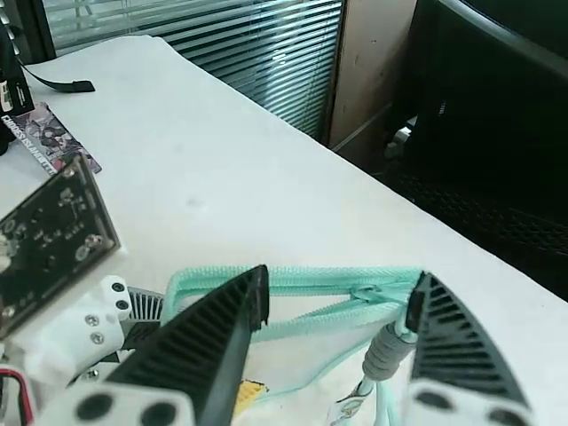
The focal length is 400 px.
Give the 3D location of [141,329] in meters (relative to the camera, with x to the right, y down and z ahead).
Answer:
(-0.081, 0.063, 0.216)

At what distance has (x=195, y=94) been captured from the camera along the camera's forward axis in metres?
0.608

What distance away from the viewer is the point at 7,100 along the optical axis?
0.426 m

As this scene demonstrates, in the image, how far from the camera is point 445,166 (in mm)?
706

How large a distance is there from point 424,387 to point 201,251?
14.03 inches

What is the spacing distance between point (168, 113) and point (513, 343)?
0.508m

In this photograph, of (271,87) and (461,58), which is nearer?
(461,58)

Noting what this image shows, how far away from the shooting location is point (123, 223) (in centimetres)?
42.4

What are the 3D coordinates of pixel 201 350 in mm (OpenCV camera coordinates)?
(-21, 31, 91)

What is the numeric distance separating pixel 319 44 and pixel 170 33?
1.475 feet

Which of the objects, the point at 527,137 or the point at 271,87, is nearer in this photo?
the point at 527,137

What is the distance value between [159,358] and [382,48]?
1227mm

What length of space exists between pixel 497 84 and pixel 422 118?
6.34 inches

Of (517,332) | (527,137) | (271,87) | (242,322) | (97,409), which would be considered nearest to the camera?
(97,409)

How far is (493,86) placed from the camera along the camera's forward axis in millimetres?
548

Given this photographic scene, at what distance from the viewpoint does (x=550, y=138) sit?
52.7 centimetres

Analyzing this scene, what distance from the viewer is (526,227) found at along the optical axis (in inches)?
25.39

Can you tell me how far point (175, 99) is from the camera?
1.939ft

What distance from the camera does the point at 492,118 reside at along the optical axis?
0.581 m

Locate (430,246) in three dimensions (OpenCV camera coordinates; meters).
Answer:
(0.163, 0.039, 0.470)

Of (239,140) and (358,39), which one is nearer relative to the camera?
(239,140)

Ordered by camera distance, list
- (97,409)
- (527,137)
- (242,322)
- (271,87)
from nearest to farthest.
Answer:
(97,409)
(242,322)
(527,137)
(271,87)

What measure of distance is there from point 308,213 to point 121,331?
11.78 inches
